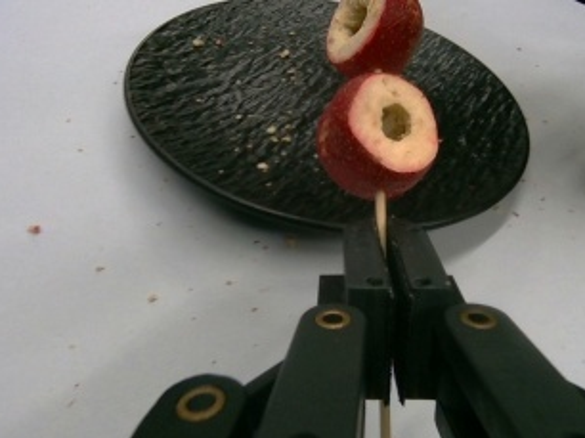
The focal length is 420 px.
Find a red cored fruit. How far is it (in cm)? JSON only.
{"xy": [379, 144], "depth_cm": 9.1}
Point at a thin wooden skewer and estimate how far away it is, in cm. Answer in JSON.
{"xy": [379, 196], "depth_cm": 9.8}
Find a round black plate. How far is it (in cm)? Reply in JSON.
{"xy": [232, 81], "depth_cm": 22.4}
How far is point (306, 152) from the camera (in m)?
0.199
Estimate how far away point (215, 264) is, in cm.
16.1
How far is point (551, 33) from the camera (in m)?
0.383
